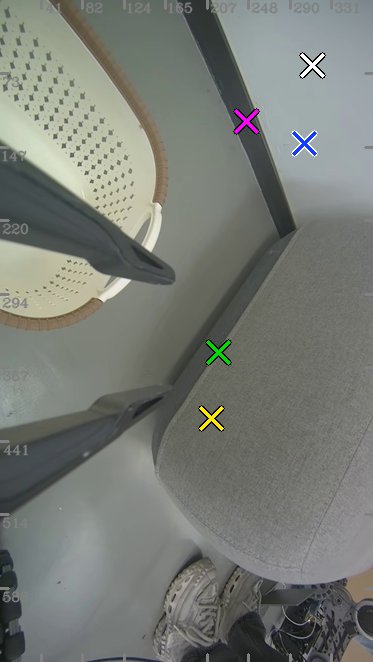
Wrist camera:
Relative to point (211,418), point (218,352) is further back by 6 cm.
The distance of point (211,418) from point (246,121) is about 54 cm.
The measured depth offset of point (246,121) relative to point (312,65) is 12 cm.
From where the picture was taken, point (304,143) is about 44 cm away.
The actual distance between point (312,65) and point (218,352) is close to 46 cm.
